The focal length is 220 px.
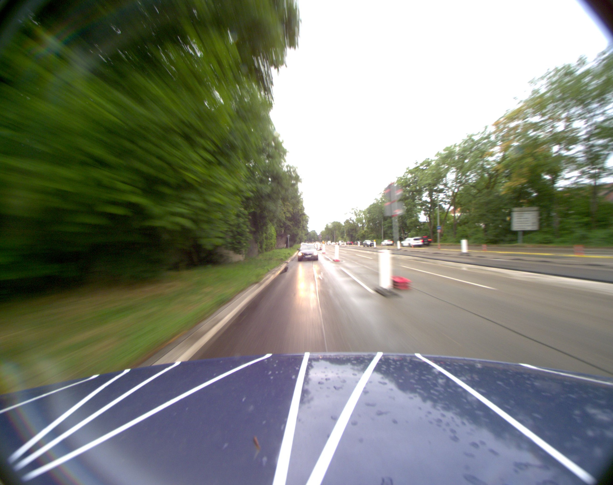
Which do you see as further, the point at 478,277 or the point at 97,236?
the point at 478,277

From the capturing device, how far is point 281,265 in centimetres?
1490

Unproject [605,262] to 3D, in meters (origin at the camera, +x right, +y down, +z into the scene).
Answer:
(15.99, 0.91, 11.56)

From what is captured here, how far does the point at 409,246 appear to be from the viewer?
123 feet

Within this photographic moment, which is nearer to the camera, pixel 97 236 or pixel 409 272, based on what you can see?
pixel 97 236

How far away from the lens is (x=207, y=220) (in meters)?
4.90

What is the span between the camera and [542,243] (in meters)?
23.1

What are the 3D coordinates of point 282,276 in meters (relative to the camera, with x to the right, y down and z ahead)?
(-1.27, 1.58, 10.70)

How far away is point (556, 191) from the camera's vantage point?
86.5 feet

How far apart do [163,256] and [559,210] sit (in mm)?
37828

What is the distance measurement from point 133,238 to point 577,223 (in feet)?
110

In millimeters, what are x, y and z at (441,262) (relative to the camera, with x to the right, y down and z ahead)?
(9342, 1222, 14994)

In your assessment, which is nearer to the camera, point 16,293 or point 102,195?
point 102,195

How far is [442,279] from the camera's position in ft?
29.1

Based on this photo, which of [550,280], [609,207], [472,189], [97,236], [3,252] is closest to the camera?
[3,252]

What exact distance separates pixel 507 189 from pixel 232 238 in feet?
91.7

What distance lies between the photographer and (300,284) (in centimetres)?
878

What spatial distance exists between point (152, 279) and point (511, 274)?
13.8 meters

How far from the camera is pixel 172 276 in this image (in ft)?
26.5

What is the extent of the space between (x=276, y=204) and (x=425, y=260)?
12.2 metres

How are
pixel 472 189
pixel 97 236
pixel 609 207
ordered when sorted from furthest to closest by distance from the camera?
pixel 472 189
pixel 609 207
pixel 97 236

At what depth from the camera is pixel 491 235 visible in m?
28.5

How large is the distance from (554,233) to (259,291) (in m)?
32.0
